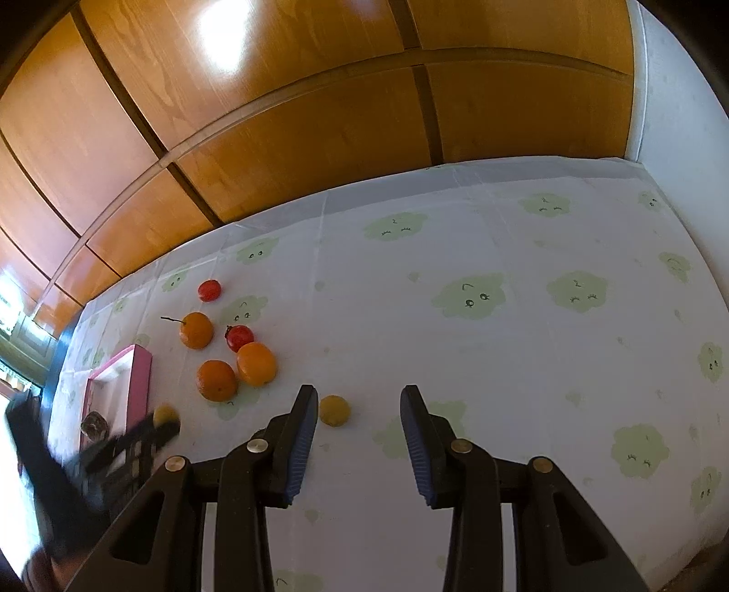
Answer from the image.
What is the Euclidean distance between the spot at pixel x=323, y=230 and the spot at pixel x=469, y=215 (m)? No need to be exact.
Roughly 0.17 m.

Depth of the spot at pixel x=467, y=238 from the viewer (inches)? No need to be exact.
That's 10 in.

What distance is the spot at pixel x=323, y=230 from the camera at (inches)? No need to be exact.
I'd say 13 in.

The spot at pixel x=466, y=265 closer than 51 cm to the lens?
Yes

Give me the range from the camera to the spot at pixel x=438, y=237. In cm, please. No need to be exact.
Somewhere near 26 cm.

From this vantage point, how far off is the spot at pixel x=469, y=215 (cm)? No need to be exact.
Depth: 27 cm.

